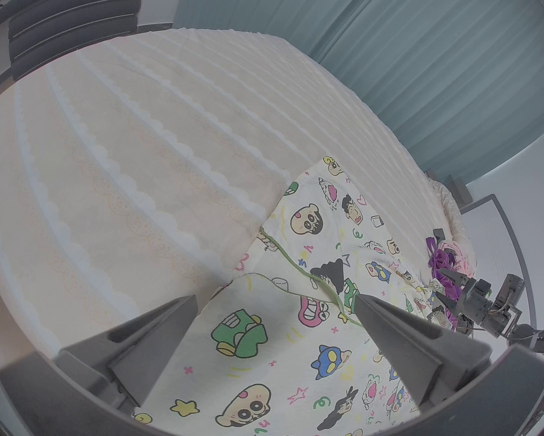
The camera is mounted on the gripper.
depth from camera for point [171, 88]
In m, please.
0.213 m
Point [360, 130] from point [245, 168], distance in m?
0.531 m
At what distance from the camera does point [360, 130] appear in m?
0.534 m
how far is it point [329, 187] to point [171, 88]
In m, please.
0.303 m
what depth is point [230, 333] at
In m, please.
0.129 m
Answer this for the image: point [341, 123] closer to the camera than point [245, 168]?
No
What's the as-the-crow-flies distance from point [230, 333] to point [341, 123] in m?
0.565 m
